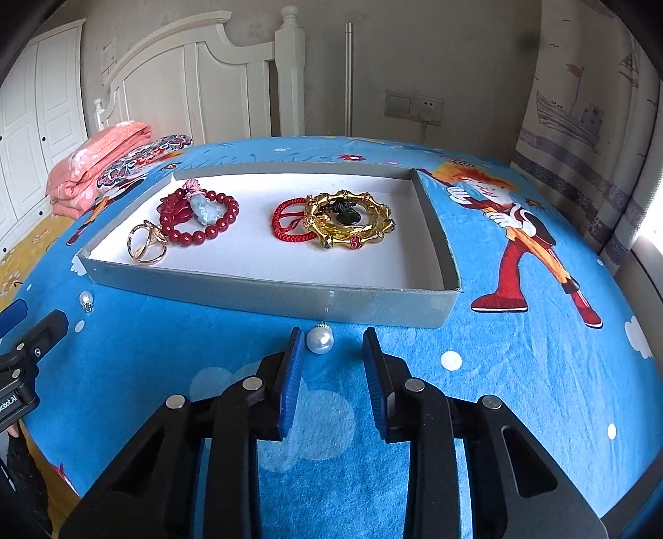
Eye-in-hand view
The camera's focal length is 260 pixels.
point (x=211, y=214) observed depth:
20.8 cm
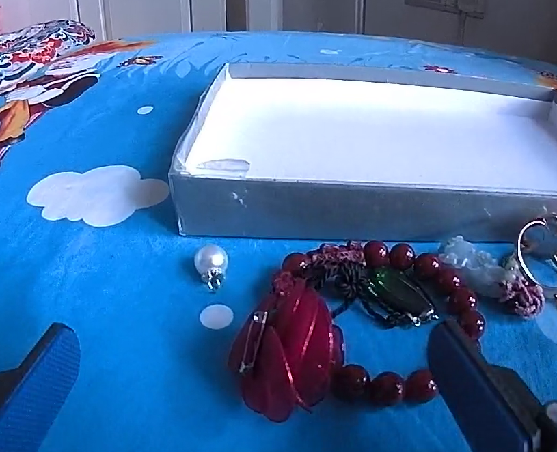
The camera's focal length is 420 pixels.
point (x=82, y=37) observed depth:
67.4 cm
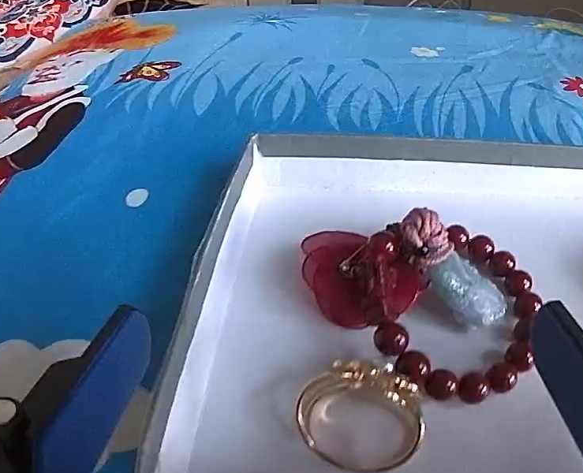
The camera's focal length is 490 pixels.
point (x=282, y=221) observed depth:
22.0 cm
